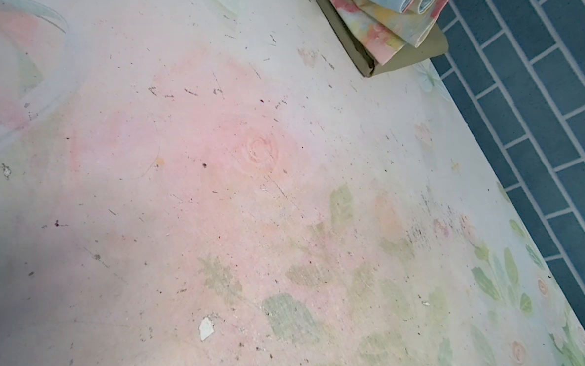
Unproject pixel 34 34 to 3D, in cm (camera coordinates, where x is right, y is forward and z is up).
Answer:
(-16.2, 19.7, 8.7)

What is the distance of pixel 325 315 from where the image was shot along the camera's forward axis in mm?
255

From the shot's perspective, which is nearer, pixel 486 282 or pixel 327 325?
pixel 327 325

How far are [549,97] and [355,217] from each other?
17.44 inches

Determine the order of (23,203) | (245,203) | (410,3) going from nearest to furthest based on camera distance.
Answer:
(23,203) < (245,203) < (410,3)

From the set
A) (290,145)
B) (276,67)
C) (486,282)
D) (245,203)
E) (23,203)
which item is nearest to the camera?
(23,203)

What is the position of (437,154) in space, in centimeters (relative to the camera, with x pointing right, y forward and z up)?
(19.7, 49.1, 3.3)

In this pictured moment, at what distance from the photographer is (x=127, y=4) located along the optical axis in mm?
253

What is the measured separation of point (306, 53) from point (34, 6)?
254 millimetres

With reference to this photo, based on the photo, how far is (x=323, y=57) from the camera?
15.74 inches

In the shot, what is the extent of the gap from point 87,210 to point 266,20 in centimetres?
26.5

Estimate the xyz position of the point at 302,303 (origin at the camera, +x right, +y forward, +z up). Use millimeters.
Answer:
(6, 245, -85)

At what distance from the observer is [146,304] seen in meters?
0.18

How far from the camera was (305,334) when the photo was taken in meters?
0.24

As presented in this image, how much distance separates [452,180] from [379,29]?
8.43 inches

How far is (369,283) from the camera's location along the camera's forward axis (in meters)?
0.30

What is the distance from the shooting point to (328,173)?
0.32 m

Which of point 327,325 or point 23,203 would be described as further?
point 327,325

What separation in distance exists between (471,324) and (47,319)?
39.6 centimetres

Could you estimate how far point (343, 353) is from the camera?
0.821 ft

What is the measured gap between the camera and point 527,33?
577mm

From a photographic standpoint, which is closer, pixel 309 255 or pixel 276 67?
pixel 309 255

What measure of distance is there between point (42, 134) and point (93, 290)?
0.09 m
